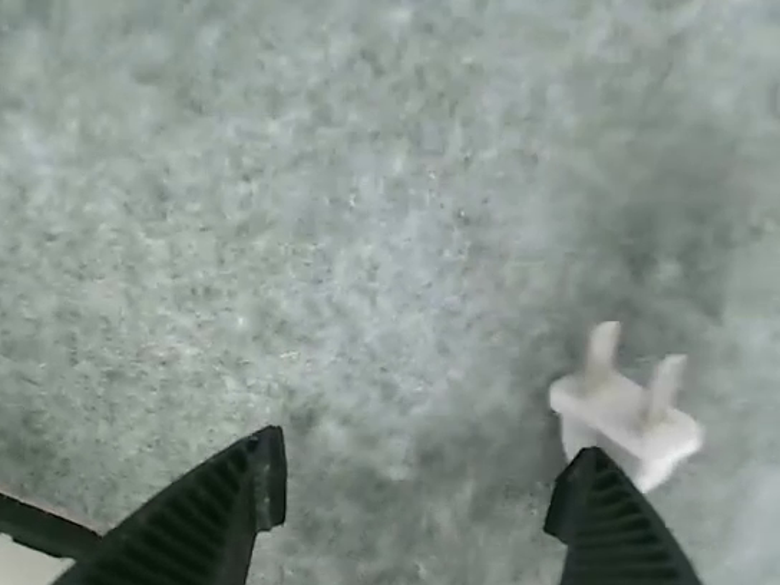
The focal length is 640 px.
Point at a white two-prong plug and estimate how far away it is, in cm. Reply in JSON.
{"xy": [621, 412], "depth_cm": 12.3}
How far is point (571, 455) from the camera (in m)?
0.132
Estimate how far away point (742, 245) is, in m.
0.111
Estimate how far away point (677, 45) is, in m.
0.097
